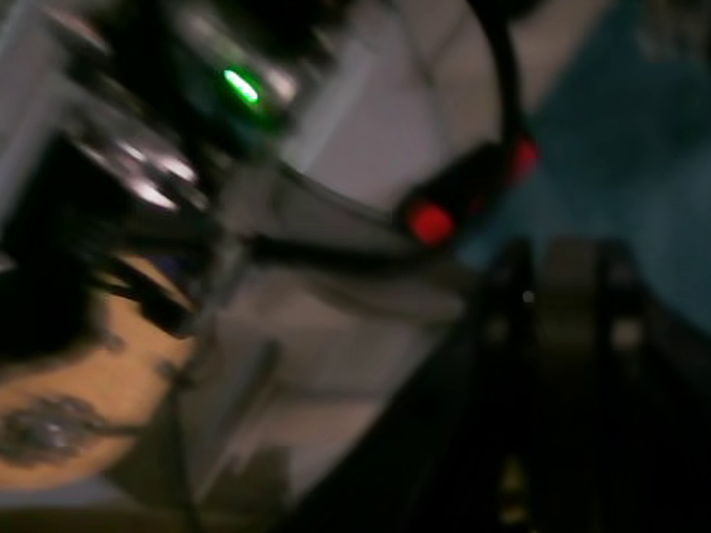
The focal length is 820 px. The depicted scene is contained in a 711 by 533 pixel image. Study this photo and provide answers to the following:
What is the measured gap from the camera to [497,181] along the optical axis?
1.490ft

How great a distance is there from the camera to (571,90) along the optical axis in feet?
1.44

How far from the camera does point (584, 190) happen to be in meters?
0.38

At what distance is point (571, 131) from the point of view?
418mm

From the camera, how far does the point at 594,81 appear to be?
0.42 meters

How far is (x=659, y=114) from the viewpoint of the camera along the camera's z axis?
0.35m
